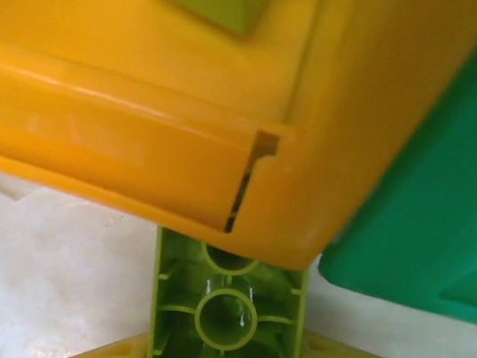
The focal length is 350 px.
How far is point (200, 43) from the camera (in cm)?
8.7
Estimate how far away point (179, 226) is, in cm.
6.0
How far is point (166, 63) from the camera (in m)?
0.088
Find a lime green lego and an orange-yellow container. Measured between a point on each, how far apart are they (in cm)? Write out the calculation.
Lime green lego: at (228, 319), depth ≈ 8.0 cm
Orange-yellow container: at (250, 142), depth ≈ 4.9 cm
Difference across the image ≈ 3.4 cm
Depth difference = 8.0 - 4.9 = 3.1 cm
Straight-line distance = √(difference across the image² + depth difference²) = √(3.4² + 3.1²) = 4.6 cm
